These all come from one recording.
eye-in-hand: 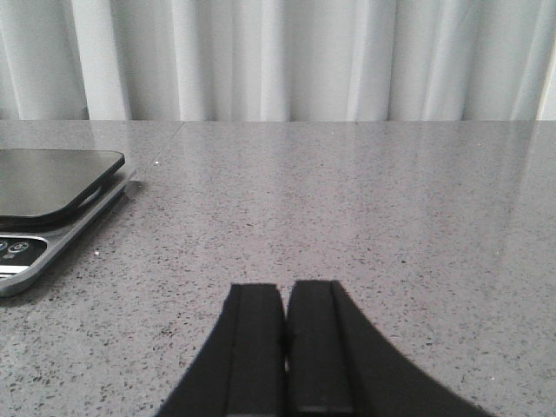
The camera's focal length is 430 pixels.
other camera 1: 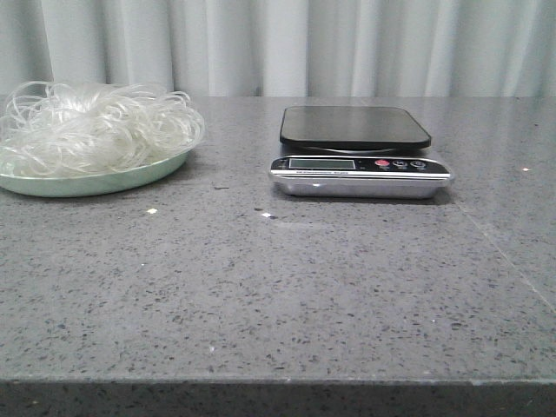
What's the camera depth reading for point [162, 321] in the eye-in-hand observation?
0.247 metres

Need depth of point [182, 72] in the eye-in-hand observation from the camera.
0.657 metres

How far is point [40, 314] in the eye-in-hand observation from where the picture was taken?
0.252 metres

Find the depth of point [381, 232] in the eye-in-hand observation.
0.343 metres

